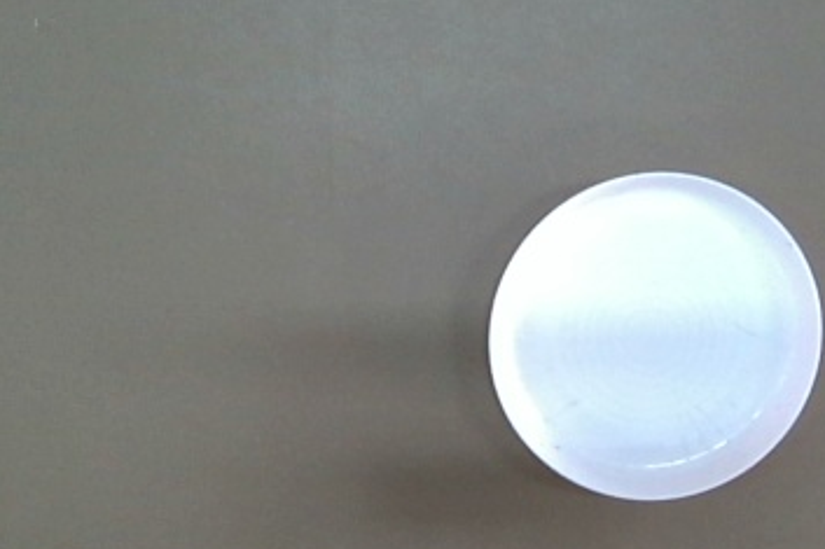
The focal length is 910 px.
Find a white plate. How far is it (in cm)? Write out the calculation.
Position in the image: (657, 307)
Endpoints: (489, 336), (819, 336)
Size in the image = 819 - 489 = 330 px
Physical size ≈ 18.4 cm
Depth = focal length · physical size / size in the image = 910 · 18.4 / 330 = 50.7 cm
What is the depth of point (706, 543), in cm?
54.5
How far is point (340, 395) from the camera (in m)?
0.527
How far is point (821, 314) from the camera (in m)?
0.518
